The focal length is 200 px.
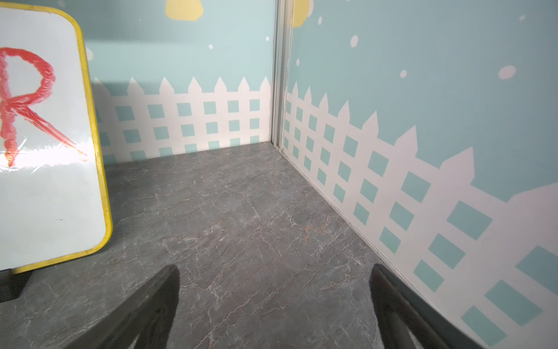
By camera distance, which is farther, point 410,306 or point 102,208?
point 102,208

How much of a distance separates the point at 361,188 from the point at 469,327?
200 millimetres

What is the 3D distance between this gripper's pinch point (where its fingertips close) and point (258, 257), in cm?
18.2

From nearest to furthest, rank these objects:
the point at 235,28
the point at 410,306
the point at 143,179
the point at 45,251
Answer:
1. the point at 410,306
2. the point at 45,251
3. the point at 143,179
4. the point at 235,28

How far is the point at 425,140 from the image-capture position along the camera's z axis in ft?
0.789

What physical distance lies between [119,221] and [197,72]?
1.092ft

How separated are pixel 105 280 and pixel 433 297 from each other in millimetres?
419

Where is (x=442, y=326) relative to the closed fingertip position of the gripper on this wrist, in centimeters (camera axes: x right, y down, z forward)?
(5.3, -0.4, -3.3)

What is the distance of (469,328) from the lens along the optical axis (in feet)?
0.765

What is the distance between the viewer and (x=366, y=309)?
21.8cm

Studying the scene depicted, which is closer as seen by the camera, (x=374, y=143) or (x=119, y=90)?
(x=374, y=143)

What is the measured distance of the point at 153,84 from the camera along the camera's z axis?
433 millimetres

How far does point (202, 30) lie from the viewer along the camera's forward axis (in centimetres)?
42.8

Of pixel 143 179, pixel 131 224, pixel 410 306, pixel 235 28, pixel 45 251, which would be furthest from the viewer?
pixel 235 28

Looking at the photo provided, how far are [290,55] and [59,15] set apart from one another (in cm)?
40.0

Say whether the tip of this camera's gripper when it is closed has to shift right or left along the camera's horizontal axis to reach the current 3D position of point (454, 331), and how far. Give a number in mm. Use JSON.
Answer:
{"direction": "right", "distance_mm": 54}

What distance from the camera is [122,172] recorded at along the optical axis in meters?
0.403

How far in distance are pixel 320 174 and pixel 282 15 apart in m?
0.355

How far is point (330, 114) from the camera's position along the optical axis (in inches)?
15.31

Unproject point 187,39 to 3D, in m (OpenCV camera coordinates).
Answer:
(-0.190, -0.264, 0.425)

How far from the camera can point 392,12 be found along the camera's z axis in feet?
0.818

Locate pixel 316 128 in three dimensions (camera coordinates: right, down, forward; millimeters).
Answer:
(94, -85, 441)

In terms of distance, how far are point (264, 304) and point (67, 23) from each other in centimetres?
39.4

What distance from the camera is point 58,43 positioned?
23.6 cm

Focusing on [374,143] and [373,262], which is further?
[374,143]

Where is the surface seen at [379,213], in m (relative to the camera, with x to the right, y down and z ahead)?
(0.174, 0.068, 0.325)

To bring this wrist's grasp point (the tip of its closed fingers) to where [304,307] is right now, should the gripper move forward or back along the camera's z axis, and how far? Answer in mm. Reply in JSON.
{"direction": "forward", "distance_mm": 122}
